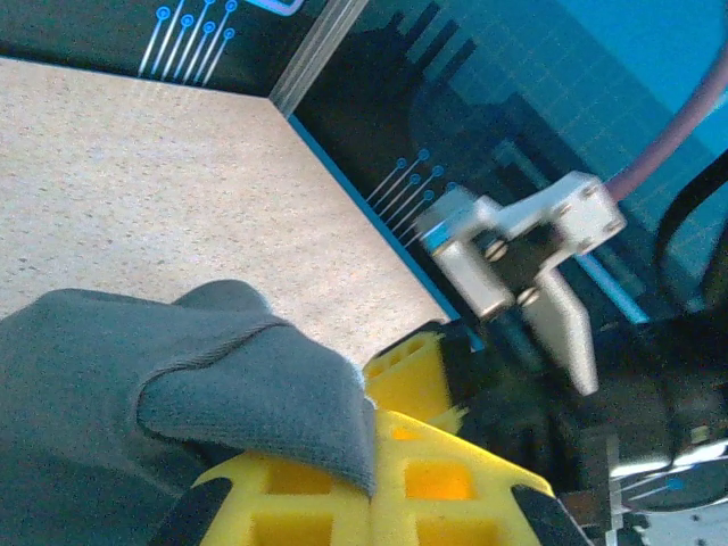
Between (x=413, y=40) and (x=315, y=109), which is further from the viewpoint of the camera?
(x=315, y=109)

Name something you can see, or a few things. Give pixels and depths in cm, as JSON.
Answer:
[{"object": "inside-out t-shirt", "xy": [171, 387], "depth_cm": 7.6}]

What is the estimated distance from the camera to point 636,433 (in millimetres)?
159

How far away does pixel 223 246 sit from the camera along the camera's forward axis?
49.1 centimetres

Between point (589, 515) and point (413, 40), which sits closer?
point (589, 515)

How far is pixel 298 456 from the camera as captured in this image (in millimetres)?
70

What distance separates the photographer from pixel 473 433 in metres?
0.15

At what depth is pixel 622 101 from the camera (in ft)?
1.90

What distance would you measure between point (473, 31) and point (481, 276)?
2.078ft

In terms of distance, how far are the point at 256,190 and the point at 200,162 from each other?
0.258 ft

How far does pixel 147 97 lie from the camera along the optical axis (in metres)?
0.57

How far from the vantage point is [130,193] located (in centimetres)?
45.3

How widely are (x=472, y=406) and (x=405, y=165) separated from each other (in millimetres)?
643

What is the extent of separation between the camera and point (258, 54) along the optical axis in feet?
2.36

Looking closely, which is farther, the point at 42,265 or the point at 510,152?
the point at 510,152

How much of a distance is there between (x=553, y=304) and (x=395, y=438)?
9.6cm

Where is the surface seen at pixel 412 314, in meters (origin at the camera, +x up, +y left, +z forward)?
(-0.062, -0.071, 0.654)

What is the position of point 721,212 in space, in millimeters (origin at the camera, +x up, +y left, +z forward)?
(76, -453, 554)
